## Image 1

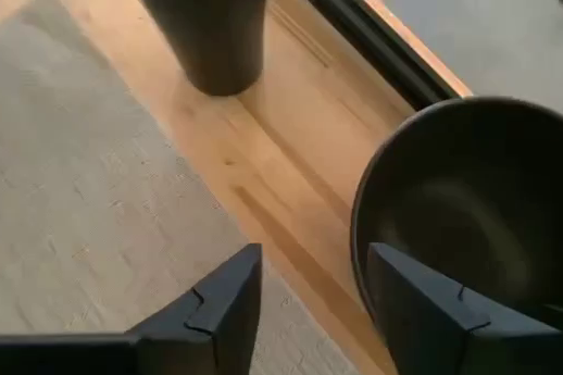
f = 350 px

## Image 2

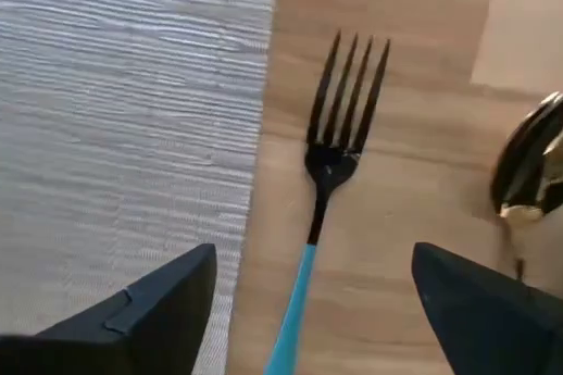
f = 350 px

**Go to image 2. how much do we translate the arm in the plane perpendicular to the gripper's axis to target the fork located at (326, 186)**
0.6 cm to the right, then 1.0 cm up

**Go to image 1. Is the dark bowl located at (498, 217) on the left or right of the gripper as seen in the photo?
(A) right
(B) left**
(A)

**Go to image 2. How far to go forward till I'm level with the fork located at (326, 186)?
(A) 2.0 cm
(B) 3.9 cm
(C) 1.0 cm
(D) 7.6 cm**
(B)

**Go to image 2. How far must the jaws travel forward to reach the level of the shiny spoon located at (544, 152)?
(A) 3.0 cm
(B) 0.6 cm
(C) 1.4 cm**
(A)

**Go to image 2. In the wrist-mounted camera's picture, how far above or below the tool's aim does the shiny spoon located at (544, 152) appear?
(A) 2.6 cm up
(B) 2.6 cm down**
(A)

